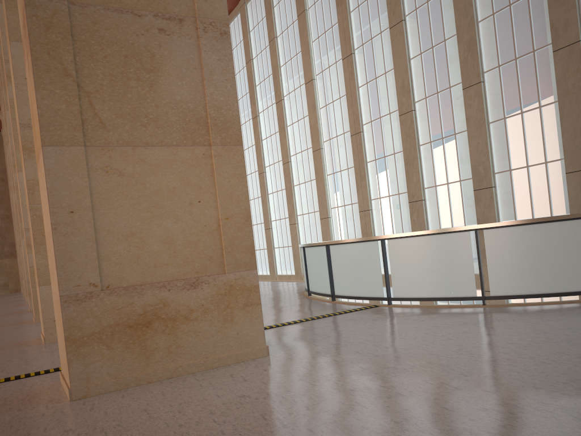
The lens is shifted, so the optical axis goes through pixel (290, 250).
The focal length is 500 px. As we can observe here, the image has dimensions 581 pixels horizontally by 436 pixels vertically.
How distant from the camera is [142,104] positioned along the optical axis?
24.9 ft

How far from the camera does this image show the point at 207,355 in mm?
7883

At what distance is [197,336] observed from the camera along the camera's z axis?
7816 mm

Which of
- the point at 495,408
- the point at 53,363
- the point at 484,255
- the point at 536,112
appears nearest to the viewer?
the point at 495,408

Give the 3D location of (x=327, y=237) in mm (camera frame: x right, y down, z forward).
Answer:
(1870, -711, 25656)

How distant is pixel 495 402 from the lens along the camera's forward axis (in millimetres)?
5020

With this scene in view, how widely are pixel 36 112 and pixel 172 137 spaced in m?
1.90

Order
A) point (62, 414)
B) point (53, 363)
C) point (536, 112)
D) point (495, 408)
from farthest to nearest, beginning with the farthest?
point (536, 112)
point (53, 363)
point (62, 414)
point (495, 408)

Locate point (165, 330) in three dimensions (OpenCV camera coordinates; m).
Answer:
(-1.88, 1.20, 7.59)

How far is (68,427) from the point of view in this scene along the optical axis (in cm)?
577

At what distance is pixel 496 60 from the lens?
638 inches

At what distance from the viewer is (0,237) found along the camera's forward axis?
53.4 meters

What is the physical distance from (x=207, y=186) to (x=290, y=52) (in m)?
21.4

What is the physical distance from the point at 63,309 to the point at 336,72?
19932 mm

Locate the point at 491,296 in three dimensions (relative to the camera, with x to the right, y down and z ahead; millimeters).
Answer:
(4309, 981, 10786)

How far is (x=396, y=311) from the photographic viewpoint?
11.5 metres

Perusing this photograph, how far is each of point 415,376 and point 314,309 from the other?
7285 millimetres

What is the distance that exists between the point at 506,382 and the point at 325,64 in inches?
852

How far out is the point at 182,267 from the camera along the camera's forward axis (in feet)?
25.6

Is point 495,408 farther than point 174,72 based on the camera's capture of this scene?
No

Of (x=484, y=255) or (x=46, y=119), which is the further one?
(x=484, y=255)

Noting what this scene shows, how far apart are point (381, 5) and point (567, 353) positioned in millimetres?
18148

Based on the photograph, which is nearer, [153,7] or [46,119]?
[46,119]
